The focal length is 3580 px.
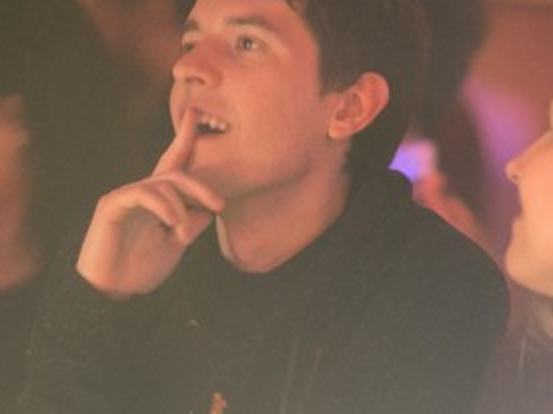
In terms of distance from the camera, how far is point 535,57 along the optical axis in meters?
16.2

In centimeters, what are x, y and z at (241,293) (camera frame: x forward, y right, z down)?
(386, -4, 9)

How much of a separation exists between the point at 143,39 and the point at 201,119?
35.4 inches

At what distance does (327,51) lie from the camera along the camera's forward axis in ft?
12.6

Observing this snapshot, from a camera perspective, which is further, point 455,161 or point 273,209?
point 455,161

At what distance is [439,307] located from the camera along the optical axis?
384cm

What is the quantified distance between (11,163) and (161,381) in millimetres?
544

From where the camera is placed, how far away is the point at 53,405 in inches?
151

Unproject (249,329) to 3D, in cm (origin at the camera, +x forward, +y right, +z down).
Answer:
(387, -3, 13)

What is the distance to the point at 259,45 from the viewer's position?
3.82 metres

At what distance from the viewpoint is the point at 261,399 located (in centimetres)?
384

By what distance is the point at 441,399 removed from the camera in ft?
12.5

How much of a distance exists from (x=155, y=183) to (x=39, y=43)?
63 cm

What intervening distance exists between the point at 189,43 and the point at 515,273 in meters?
0.45

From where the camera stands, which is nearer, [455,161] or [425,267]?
[425,267]

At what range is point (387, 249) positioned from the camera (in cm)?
384

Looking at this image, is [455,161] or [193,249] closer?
[193,249]

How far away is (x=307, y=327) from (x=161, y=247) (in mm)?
184

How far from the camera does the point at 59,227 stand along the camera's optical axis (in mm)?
4164

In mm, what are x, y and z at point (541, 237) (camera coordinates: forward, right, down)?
(3671, 273, 31)

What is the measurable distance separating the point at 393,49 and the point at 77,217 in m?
0.43
